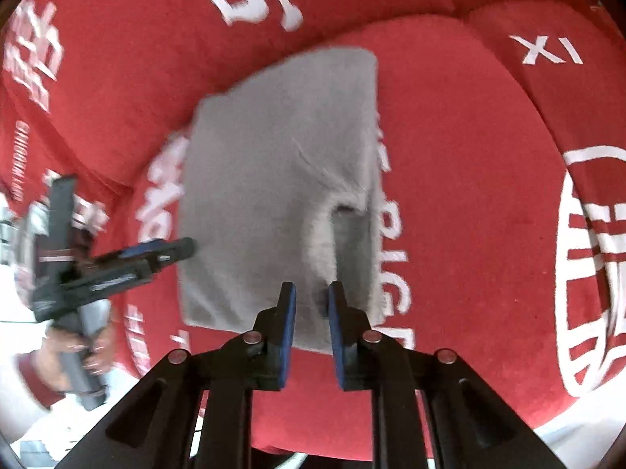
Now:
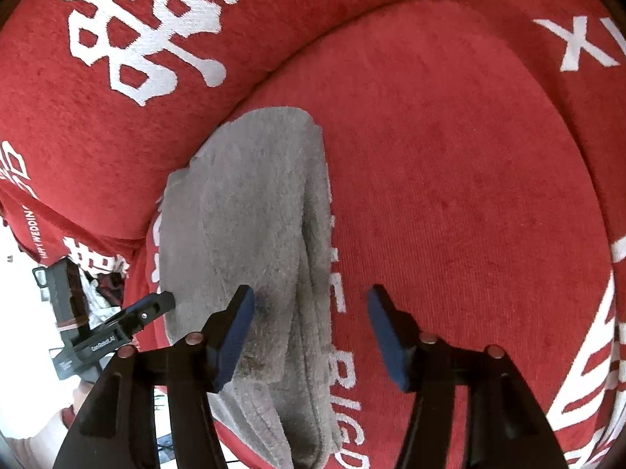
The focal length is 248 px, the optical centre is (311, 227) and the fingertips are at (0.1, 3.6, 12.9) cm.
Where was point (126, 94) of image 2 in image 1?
[220, 9]
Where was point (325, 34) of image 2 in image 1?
[368, 24]
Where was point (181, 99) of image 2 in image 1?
[259, 30]
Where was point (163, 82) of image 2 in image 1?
[255, 11]
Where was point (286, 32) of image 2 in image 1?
[350, 12]
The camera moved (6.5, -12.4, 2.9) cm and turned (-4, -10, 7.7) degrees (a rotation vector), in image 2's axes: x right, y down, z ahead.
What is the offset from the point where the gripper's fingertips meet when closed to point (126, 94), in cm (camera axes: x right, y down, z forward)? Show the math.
In image 1: (220, 9)
Lens distortion: too large to triangulate
Estimated depth ≈ 15.2 cm
Right of the camera ≈ -16.7 cm
Down from the camera ≈ -12.1 cm
From the fingertips = (right, down, depth) - fingertips = (-16.7, -12.1, 15.2) - (0.1, 3.6, 12.9) = (-16.8, -15.7, 2.3) cm
Is that point where the fingertips would close? no
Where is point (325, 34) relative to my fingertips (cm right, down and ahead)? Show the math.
In image 1: (368, 24)
Lens distortion: too large to triangulate
Estimated depth ≈ 17.9 cm
Right of the camera ≈ 1.3 cm
Down from the camera ≈ -18.0 cm
From the fingertips = (right, down, depth) - fingertips = (1.3, -18.0, 17.9) - (0.1, 3.6, 12.9) = (1.2, -21.6, 5.0) cm
Is that point where the fingertips would close? no
